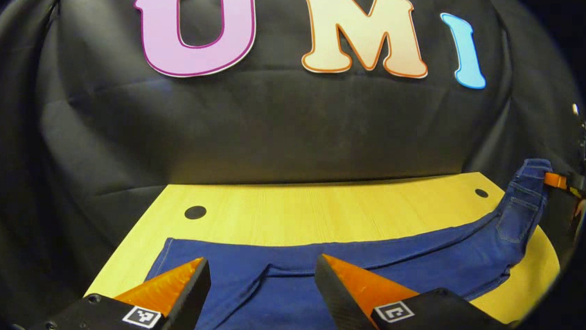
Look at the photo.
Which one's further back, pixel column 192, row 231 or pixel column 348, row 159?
pixel column 348, row 159
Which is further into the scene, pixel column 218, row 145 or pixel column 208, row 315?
pixel column 218, row 145
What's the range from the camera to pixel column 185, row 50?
38.9 cm
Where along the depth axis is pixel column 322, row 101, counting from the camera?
48.9 cm
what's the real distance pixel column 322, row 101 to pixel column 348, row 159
19.2 cm
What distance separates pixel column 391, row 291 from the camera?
8.9 cm
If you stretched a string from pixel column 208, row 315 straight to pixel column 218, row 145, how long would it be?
43.0 cm
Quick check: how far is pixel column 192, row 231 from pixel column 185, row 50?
45.8 cm
